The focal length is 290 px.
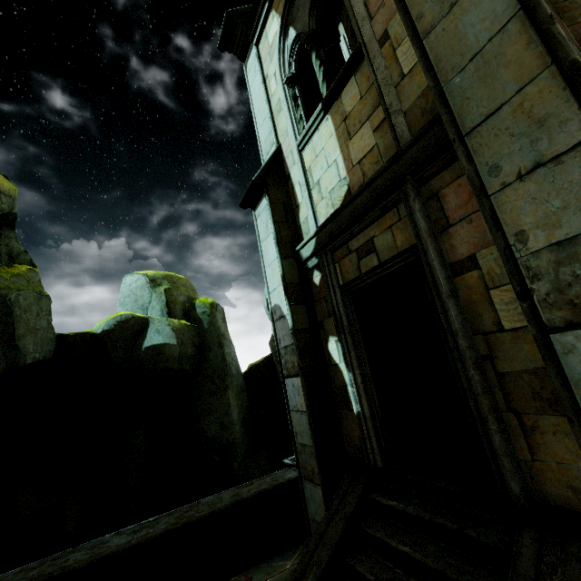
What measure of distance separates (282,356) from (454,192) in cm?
379

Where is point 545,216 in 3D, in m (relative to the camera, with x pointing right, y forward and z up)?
(1.72, 1.97, 0.50)

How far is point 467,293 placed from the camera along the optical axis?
9.64ft

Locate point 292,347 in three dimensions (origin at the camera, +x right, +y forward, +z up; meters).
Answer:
(0.04, 5.09, -0.99)

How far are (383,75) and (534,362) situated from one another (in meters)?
3.72

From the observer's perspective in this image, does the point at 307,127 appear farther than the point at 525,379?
Yes

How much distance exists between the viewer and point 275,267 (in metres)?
5.58

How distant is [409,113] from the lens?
3.46 meters

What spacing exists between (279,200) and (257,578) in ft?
20.6

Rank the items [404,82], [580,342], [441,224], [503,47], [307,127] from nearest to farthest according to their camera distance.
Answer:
[580,342], [503,47], [441,224], [404,82], [307,127]

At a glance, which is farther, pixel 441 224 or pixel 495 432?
pixel 441 224

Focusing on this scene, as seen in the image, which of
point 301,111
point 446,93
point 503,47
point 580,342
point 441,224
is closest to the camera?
point 580,342

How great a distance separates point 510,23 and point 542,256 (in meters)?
1.71

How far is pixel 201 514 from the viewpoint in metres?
4.59

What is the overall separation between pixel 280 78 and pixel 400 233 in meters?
4.77

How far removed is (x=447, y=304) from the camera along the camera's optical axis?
9.94ft

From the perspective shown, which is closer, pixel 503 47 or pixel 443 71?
pixel 503 47

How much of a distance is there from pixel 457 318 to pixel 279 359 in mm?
3387

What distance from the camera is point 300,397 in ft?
16.2

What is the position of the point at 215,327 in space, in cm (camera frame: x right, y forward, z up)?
(-229, 888, -112)

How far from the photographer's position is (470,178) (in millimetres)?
2346

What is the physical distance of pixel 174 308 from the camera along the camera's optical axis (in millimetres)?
8820

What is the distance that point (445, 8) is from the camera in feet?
8.25
